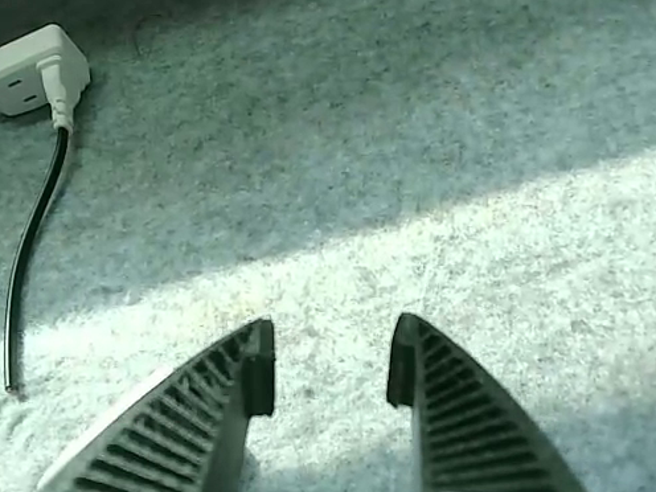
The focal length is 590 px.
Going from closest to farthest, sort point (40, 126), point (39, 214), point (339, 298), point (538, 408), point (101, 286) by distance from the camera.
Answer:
1. point (538, 408)
2. point (339, 298)
3. point (101, 286)
4. point (39, 214)
5. point (40, 126)

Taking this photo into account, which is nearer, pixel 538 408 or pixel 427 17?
pixel 538 408

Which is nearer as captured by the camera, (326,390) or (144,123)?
(326,390)

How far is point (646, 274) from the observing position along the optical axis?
17.7cm

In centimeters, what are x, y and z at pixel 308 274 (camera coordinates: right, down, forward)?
(-0.7, 1.0, 20.2)

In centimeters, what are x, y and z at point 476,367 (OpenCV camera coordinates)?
(2.8, 2.3, 11.3)

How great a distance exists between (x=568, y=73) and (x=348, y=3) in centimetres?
11.0

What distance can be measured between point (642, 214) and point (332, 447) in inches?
4.68

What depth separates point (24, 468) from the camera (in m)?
0.186

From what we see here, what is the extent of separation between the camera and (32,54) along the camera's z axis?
279mm

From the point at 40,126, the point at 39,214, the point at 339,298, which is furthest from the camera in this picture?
the point at 40,126

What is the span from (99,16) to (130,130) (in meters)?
0.103

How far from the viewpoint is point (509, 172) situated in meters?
0.207

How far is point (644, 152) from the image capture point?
200mm

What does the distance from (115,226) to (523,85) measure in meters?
0.167

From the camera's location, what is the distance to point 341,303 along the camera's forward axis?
0.193m

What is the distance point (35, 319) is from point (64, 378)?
0.102 feet

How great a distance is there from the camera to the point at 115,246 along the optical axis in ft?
0.747

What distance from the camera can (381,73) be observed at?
248 millimetres

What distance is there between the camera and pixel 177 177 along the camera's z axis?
0.791ft

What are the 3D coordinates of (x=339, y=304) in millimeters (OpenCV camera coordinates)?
(4, 19, 193)

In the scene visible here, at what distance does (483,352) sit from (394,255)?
4.3 cm

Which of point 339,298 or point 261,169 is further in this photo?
point 261,169
